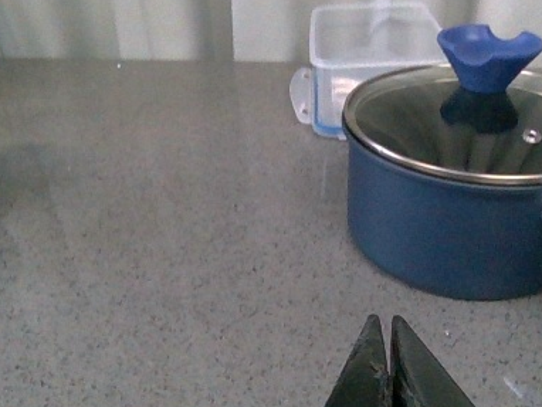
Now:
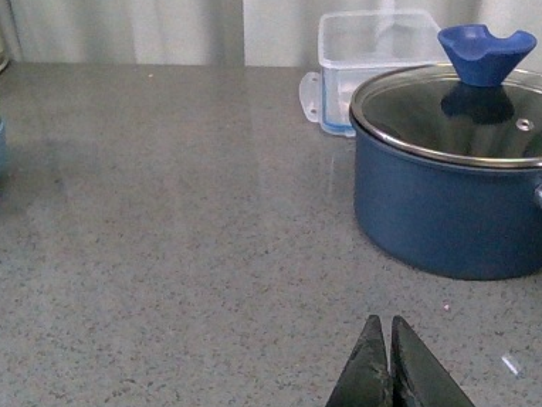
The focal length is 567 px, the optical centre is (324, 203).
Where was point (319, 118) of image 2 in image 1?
[311, 119]
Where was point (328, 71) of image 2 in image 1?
[320, 70]
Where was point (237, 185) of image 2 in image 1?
[224, 193]
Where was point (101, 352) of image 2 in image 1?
[73, 387]
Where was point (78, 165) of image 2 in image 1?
[56, 172]
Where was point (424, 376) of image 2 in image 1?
on the gripper
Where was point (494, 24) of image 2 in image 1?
[495, 20]
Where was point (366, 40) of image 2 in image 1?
[360, 34]
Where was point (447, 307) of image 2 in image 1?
[447, 332]
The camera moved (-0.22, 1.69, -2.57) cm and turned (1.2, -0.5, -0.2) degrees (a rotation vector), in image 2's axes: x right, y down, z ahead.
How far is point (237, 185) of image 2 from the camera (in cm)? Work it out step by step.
Match in image 1: (224, 193)
Lens distortion: small
Without the rotation = (224, 193) rotated by (-1.2, 0.5, 0.2) degrees = (229, 205)
Shift in y = 205 - 185 = 20 px
Pixels from centre = 205 - 203 = 2 px
Depth = (focal length · move down - pixels from centre · move ahead) / shift = (567 · 1.69 - 2 · (-2.57)) / 20 = (958.23 - (-5.14)) / 20 = 963.37 / 20 = 48.2 cm
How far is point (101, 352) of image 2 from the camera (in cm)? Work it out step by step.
Match in image 1: (73, 387)
Lens distortion: small
Without the rotation = (73, 387) rotated by (-1.2, 0.5, 0.2) degrees = (76, 399)
Shift in y = 399 - 352 = 47 px
Pixels from centre = 399 - 203 = 196 px
Depth = (focal length · move down - pixels from centre · move ahead) / shift = (567 · 1.69 - 196 · (-2.57)) / 47 = (958.23 - (-503.72)) / 47 = 1461.95 / 47 = 31.1 cm
